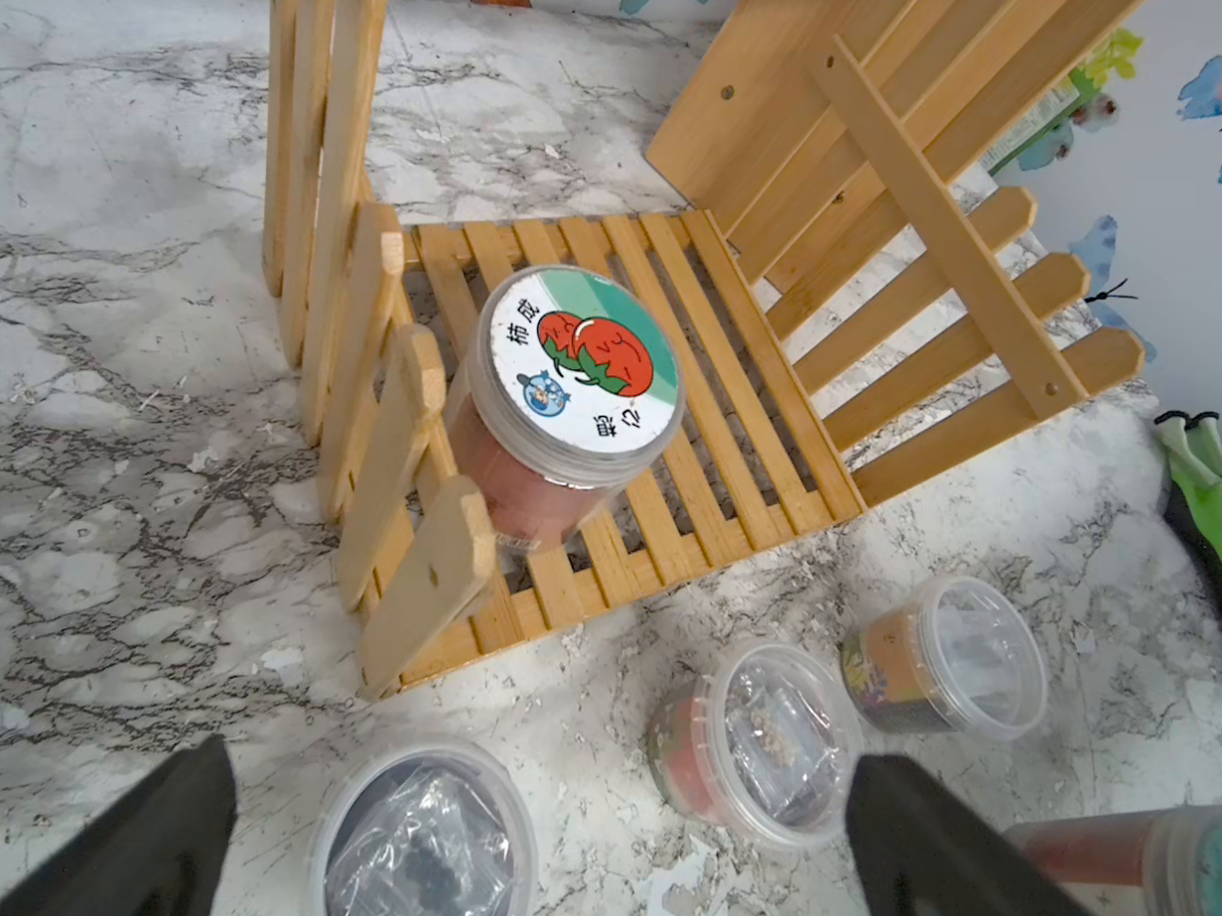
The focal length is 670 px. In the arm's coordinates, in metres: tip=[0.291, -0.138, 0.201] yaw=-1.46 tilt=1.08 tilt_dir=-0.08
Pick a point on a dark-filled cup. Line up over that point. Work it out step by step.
Dark-filled cup: at (422, 862)
Spot straight below the gripper: (388, 829)
Error right in the picture: about 0.011 m
Error up in the picture: about -0.008 m
Picture right, in the arm's axes = (cos(yaw), sin(yaw)) = (cos(-1.46), sin(-1.46)) = (0.111, -0.994)
Picture up, in the arm's axes = (-sin(yaw), cos(yaw)) = (0.994, 0.111)
Move = error right * picture right + error up * picture up = 0.011 * (0.111, -0.994) + (-0.008) * (0.994, 0.111) = (-0.007, -0.012) m
Target = tip + move = (0.291, -0.138) + (-0.007, -0.012) = (0.284, -0.150) m
Length of the move = sqrt((-0.007)^2 + (-0.012)^2) = 0.014 m
Lined up to begin with (within 0.02 m)? 0.014 < 0.02, so yes
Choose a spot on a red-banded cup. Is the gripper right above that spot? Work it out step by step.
Red-banded cup: at (749, 748)
Spot straight below the gripper: (388, 829)
Error right in the picture: about 0.131 m
Error up in the picture: about 0.027 m
Picture right, in the arm's axes = (cos(yaw), sin(yaw)) = (cos(-1.46), sin(-1.46)) = (0.111, -0.994)
Picture up, in the arm's axes = (-sin(yaw), cos(yaw)) = (0.994, 0.111)
Move = error right * picture right + error up * picture up = 0.131 * (0.111, -0.994) + 0.027 * (0.994, 0.111) = (0.041, -0.127) m
Target = tip + move = (0.291, -0.138) + (0.041, -0.127) = (0.332, -0.265) m
Length of the move = sqrt(0.041^2 + (-0.127)^2) = 0.133 m
Lined up (within 0.02 m)? 0.133 >= 0.02, so no
